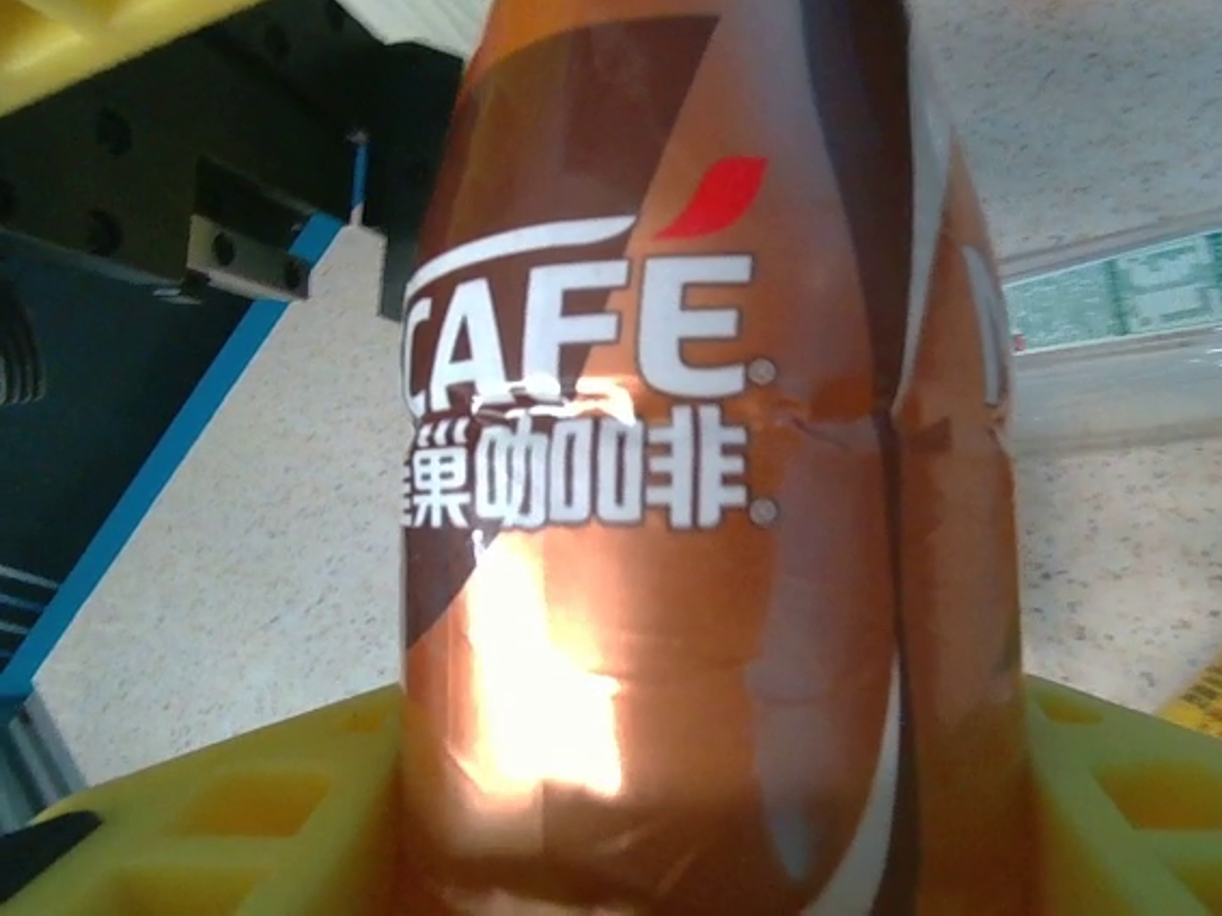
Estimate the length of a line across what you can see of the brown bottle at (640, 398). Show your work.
Real size ≈ 4.9 cm
Edges: (408, 398), (1005, 398)
Size in the image = 1005 − 408 = 597 px
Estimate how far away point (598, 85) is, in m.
0.06
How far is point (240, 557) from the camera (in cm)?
50.3
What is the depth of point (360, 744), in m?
0.07
